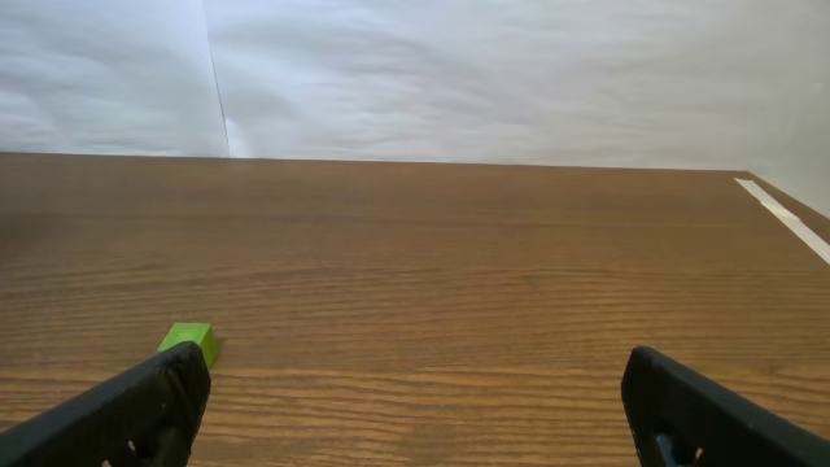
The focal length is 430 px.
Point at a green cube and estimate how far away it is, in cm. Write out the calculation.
Position in the image: (186, 331)
Endpoints: (168, 332), (216, 348)
Size in the image = √((216 − 168)² + (348 − 332)²) = 51 px
Real size ≈ 3.4 cm
Depth = focal length × real size / size in the image = 430 × 3.4 / 51 = 28.7 cm
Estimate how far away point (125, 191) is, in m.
0.528
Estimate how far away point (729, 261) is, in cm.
45.4
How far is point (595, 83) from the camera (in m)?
0.592
